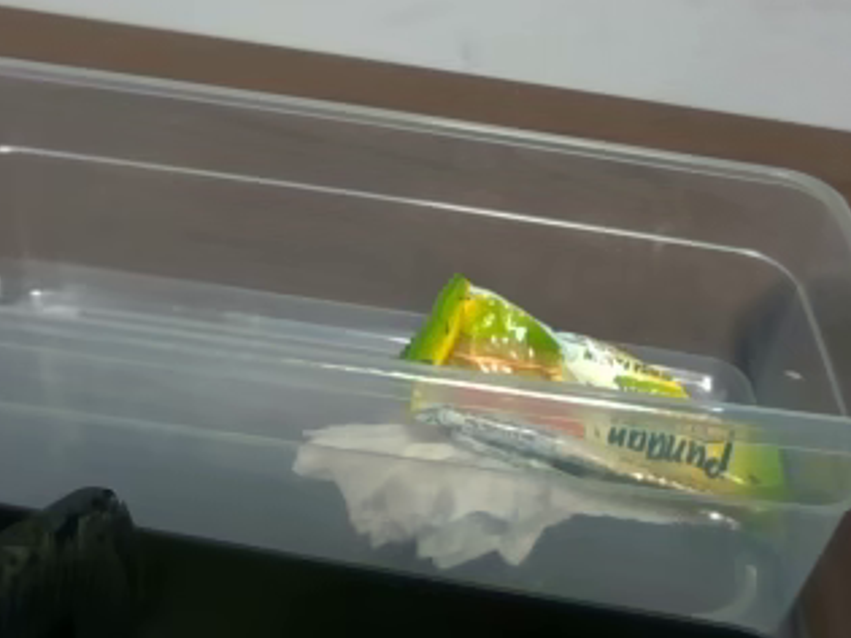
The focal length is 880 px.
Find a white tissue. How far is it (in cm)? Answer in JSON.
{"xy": [444, 498], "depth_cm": 25.2}
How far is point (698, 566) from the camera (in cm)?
27.0
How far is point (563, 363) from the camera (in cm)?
30.0
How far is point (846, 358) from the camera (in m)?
0.263
